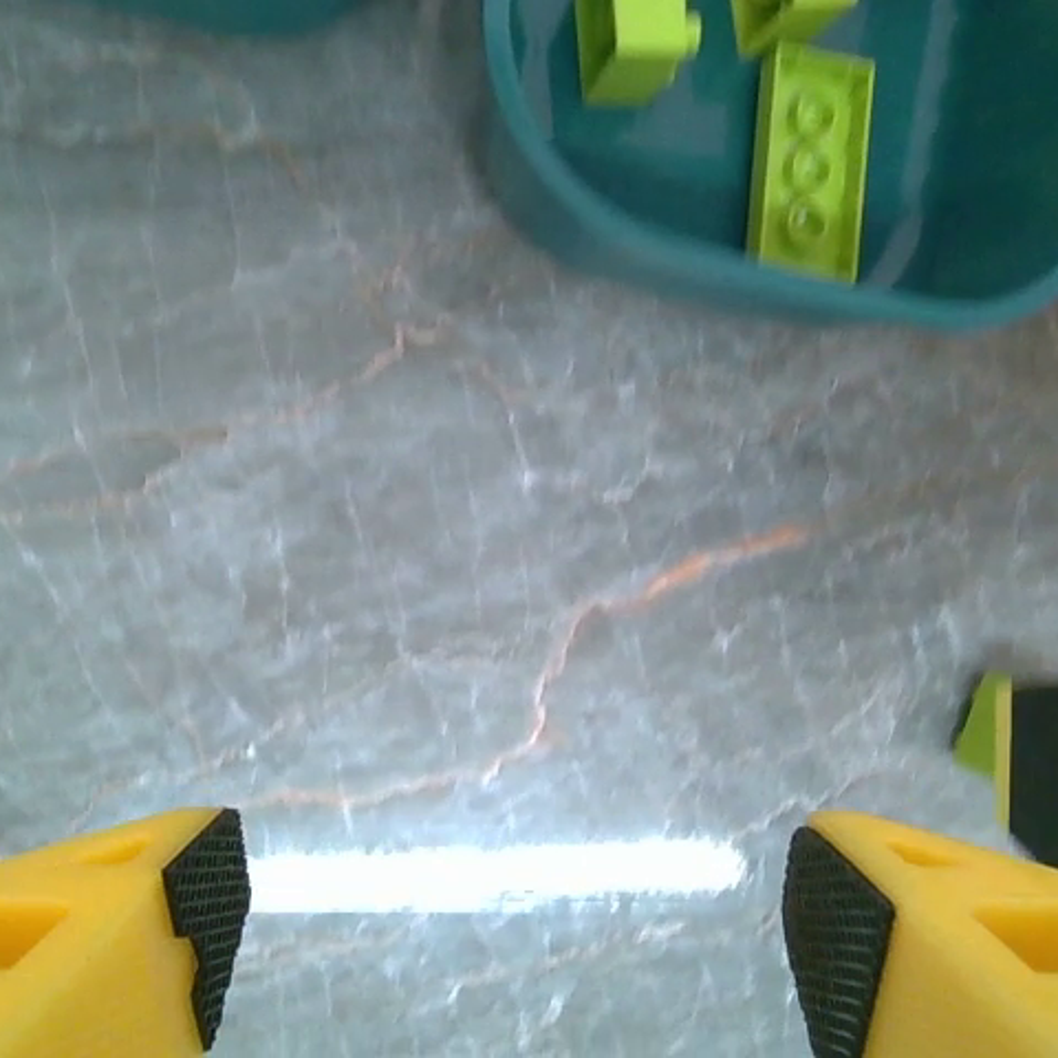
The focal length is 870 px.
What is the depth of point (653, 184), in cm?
25.2
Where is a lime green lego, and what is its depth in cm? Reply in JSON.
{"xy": [816, 93], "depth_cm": 24.8}
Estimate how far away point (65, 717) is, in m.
0.226
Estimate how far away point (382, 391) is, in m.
0.240
